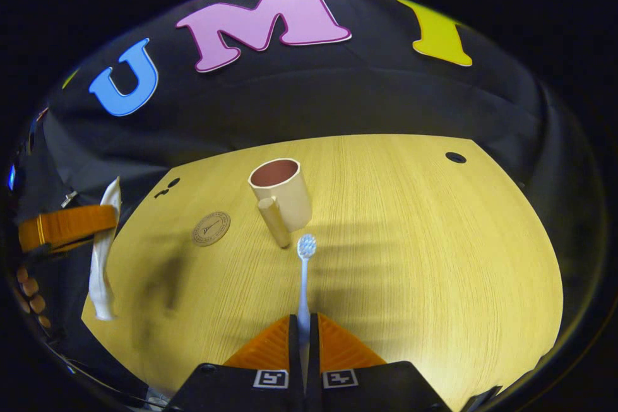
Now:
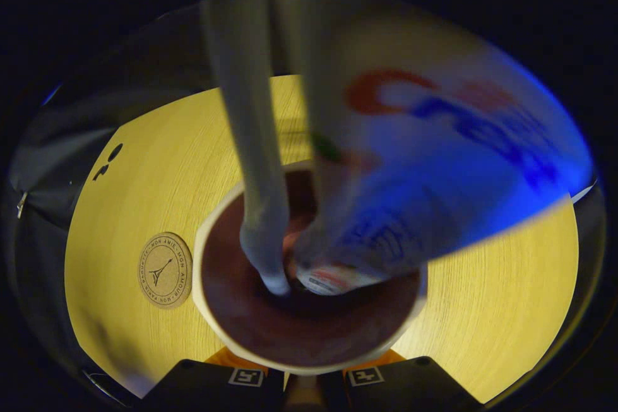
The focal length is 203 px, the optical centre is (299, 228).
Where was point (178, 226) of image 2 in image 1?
[224, 208]
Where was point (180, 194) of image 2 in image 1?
[228, 196]
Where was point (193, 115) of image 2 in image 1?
[234, 163]
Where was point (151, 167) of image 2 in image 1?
[209, 187]
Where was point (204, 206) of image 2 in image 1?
[241, 199]
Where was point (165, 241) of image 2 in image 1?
[215, 214]
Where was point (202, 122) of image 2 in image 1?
[240, 166]
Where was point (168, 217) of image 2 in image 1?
[218, 206]
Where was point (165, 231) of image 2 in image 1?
[216, 211]
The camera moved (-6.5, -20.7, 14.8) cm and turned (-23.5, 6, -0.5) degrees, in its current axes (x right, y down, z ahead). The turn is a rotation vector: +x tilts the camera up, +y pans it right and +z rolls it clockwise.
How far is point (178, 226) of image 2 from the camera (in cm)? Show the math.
Same point in image 1: (224, 208)
Lens distortion: too large to triangulate
Estimated depth ≈ 19.6 cm
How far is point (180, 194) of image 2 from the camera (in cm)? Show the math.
Same point in image 1: (228, 196)
Lens distortion: too large to triangulate
Estimated depth ≈ 20.8 cm
